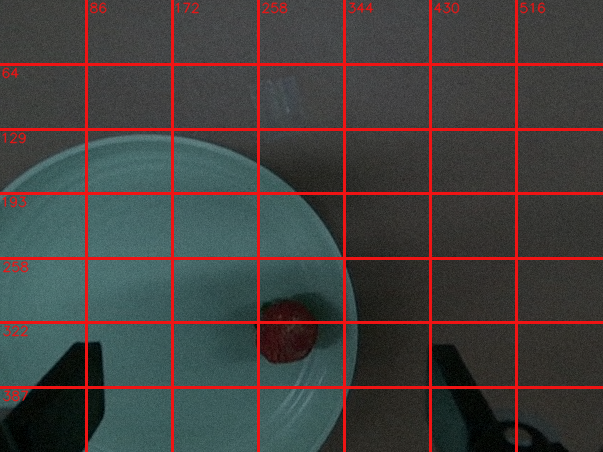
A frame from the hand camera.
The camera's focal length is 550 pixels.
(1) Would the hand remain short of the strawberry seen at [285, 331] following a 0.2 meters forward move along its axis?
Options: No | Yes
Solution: No
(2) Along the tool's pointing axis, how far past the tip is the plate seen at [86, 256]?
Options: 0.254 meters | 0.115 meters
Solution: 0.115 meters
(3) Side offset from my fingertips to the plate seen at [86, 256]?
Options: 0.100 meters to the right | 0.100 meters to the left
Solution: 0.100 meters to the left
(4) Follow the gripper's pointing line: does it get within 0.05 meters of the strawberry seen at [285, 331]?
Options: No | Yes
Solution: Yes
